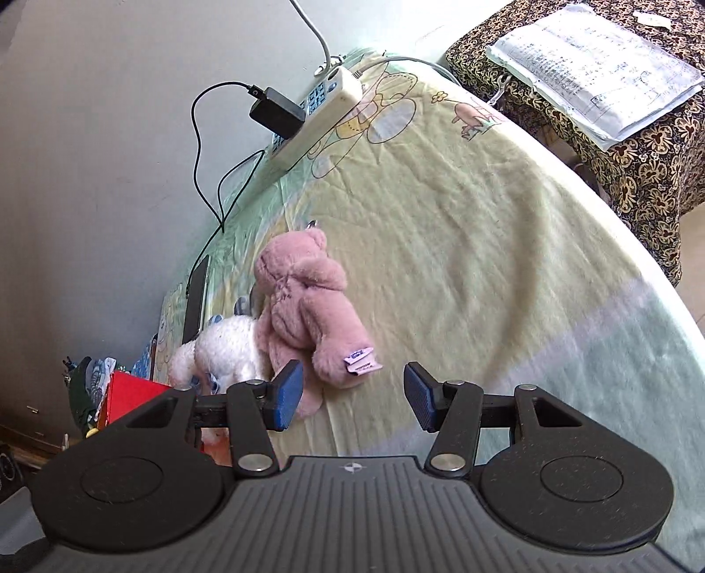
Measure the straight-line distance from point (585, 378) to the pink bear at (304, 300). Tell me briefly. -> 18.3 centimetres
Measure the straight-line distance from point (506, 143) to point (205, 337). Tell me briefly. -> 28.2 centimetres
Measure the straight-line distance from point (402, 144) to point (303, 256). Tell me briefly. -> 13.7 centimetres
Measure the straight-line distance from point (531, 173) to point (271, 280). Tell me briefly. -> 21.0 centimetres
Please compare point (271, 280) and point (531, 173) and say which is nearer to the camera. Tell me briefly. -> Pretty sure it's point (531, 173).
Is the pink bear at (304, 300) nearer than 30 centimetres to the camera or not? (yes/no) -> Yes.
how far away is point (506, 143) from the camera in this shot
Tell me briefly. -> It's 19.9 centimetres away.
Does point (303, 256) appear closer to the camera than point (585, 378) in this picture? (yes/no) -> No.
